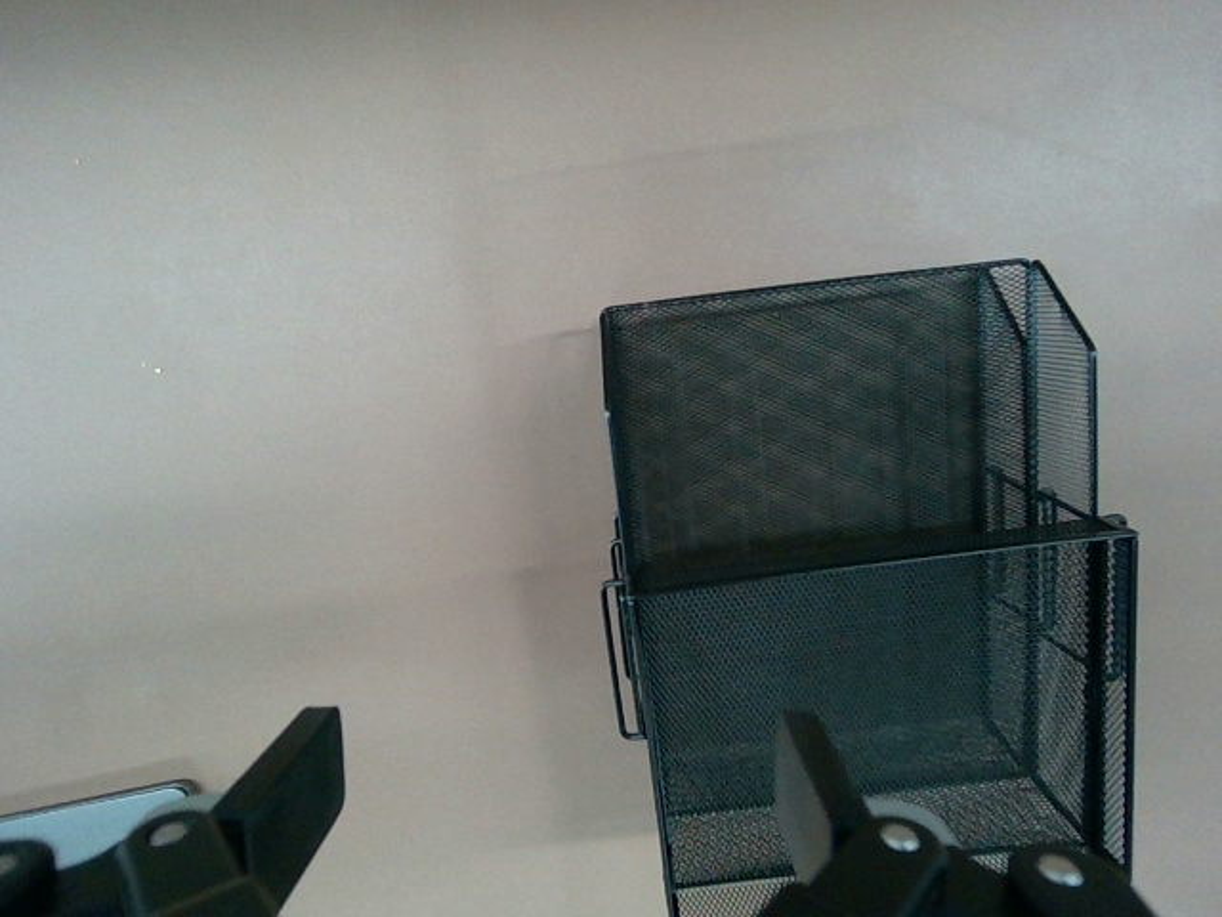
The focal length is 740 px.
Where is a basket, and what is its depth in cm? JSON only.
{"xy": [825, 514], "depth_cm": 49.8}
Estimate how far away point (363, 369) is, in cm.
48.4
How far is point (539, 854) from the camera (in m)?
0.554
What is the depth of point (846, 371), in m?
0.480
